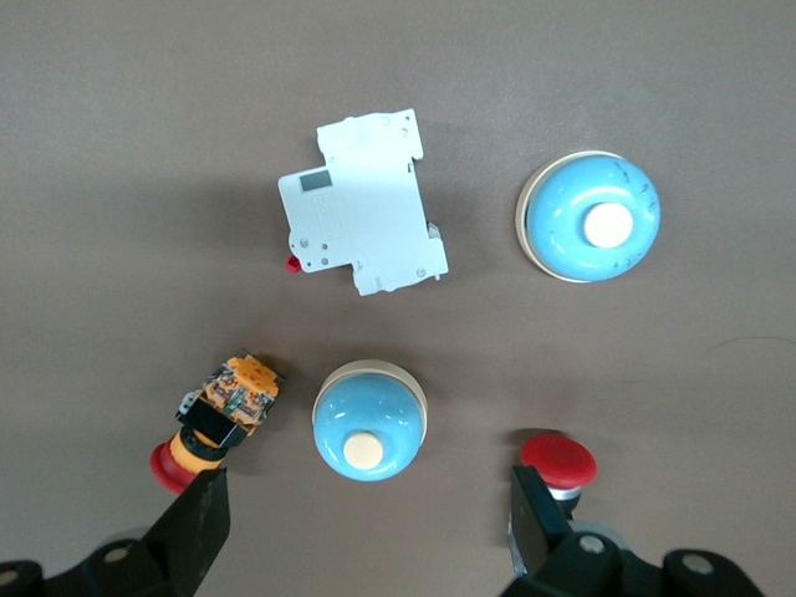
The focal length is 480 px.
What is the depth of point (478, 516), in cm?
29.2
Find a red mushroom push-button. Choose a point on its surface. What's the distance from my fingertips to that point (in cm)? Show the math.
Where the fingertips would meet: at (369, 475), depth ≈ 16.4 cm
Red mushroom push-button: at (556, 462), depth ≈ 24.8 cm
Forward = object depth - fingertip depth = 24.8 - 16.4 = 8.4 cm
Right of the fingertips ≈ 9.1 cm
Down from the fingertips ≈ 2.4 cm
Total distance = √(forward² + right² + down²) = √(8.4² + 9.1² + 2.4²) = 12.6 cm
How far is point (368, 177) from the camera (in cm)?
21.0
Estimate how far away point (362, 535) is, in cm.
29.9
